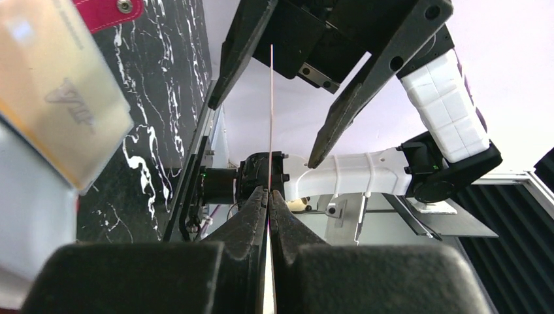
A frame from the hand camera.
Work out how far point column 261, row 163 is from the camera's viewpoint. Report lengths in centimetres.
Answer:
I'd say 46.0cm.
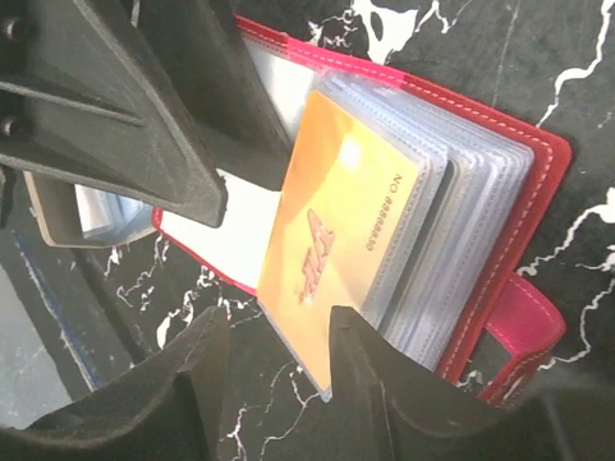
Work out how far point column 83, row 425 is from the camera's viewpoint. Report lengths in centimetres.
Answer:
I'd say 7.5cm.
